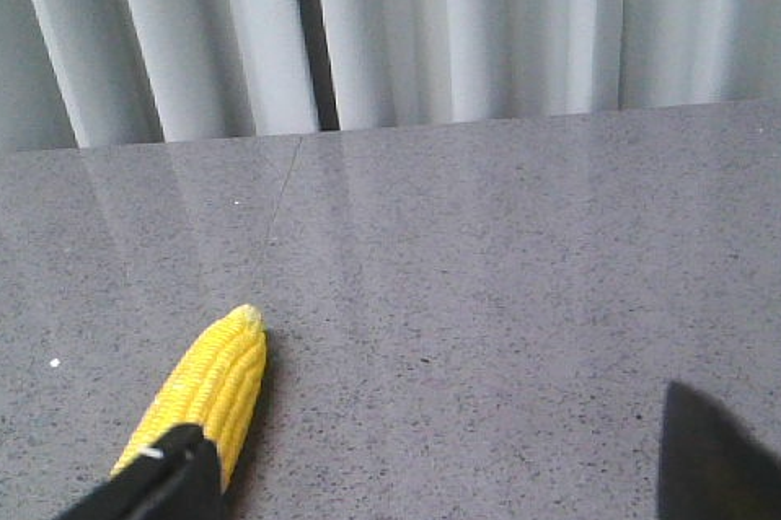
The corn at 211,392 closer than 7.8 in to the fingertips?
No.
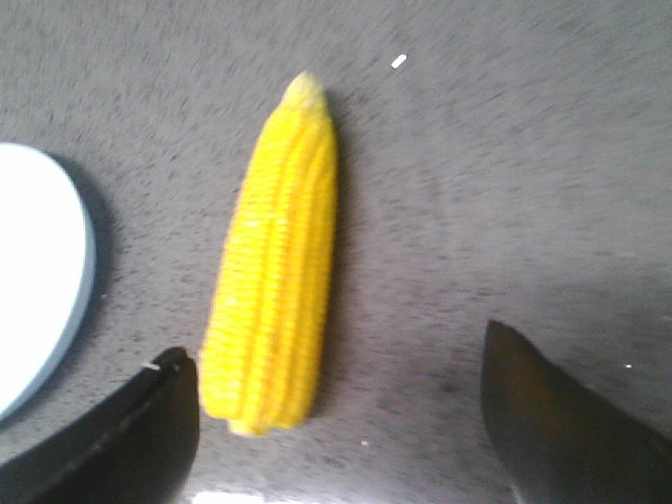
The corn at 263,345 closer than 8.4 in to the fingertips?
Yes.
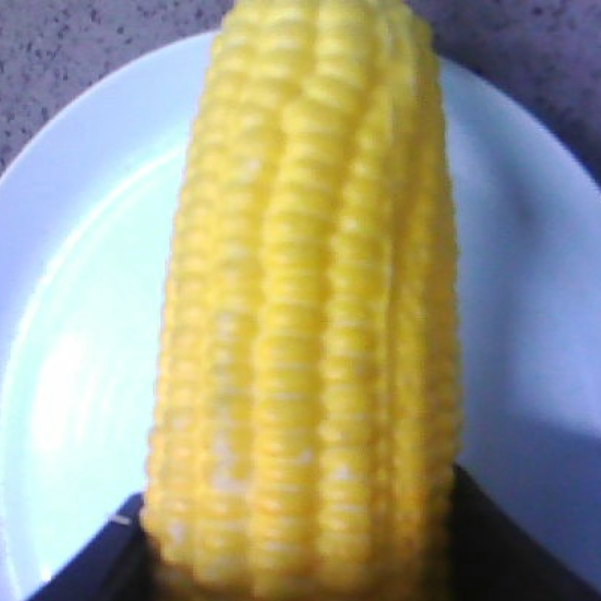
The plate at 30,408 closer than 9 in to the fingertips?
Yes.
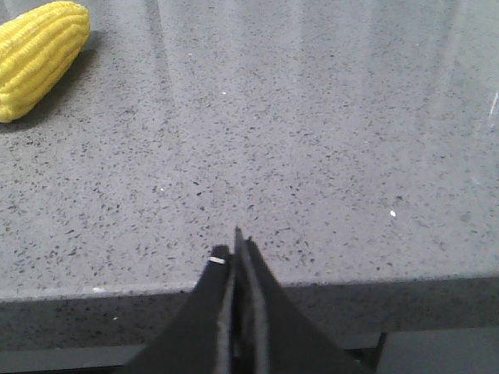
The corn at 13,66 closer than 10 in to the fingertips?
Yes.
